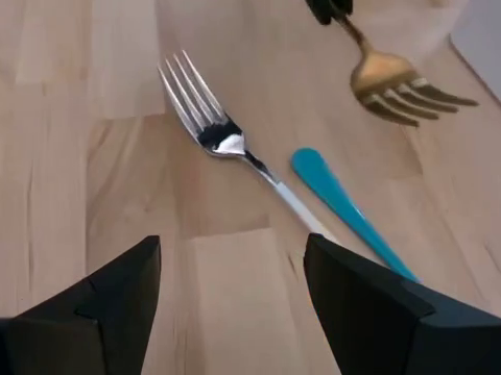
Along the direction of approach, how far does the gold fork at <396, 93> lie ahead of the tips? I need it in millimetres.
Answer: 127 millimetres
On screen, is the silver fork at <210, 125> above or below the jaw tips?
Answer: above
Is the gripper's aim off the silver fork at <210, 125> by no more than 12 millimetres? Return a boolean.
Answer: false
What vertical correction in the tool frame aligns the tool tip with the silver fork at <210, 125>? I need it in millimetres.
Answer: up 22 millimetres
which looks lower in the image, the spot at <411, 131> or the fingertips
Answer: the fingertips
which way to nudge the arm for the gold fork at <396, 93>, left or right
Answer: right
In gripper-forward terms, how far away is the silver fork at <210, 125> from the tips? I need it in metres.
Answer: 0.100 metres
